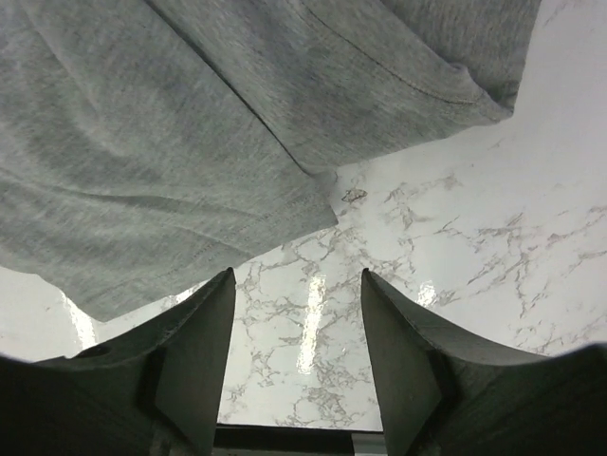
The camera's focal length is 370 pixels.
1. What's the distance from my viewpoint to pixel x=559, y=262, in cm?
Pixel x=559, y=262 sits about 22.4 cm away.
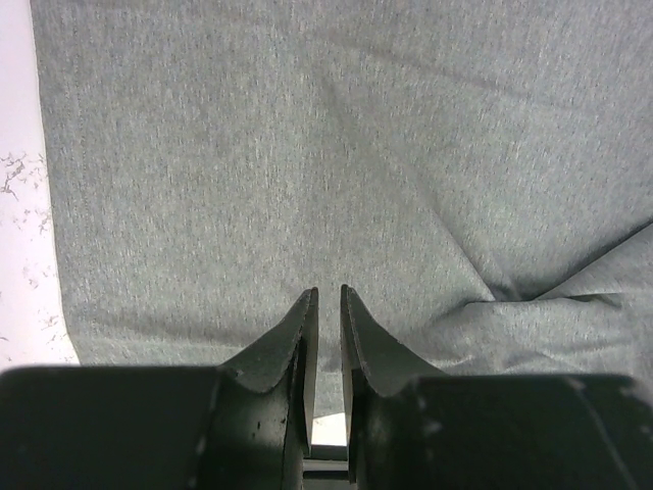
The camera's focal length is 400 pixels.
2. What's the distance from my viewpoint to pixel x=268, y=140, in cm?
Pixel x=268, y=140 sits about 25.5 cm away.
